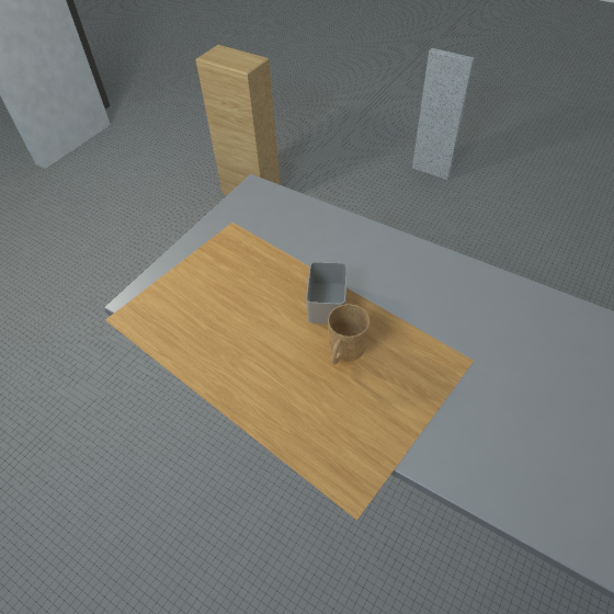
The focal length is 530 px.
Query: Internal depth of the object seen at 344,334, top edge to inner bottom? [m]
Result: 0.085
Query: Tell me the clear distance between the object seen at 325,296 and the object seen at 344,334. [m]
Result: 0.017
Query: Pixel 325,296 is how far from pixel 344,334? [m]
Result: 0.116
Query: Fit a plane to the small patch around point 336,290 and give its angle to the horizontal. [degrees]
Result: 0
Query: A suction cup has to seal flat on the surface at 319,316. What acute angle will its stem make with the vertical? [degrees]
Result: 90
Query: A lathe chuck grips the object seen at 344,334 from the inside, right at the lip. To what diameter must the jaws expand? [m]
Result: 0.079
